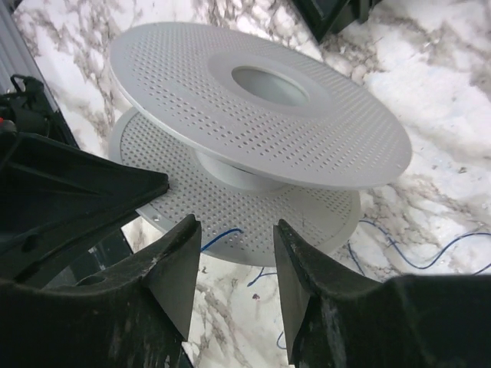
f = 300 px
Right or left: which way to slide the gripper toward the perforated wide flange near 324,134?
Right.

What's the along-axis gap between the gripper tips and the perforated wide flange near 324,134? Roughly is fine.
About 0.05m.

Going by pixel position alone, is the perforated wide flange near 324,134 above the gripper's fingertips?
Yes.

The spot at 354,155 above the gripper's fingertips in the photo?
Yes.

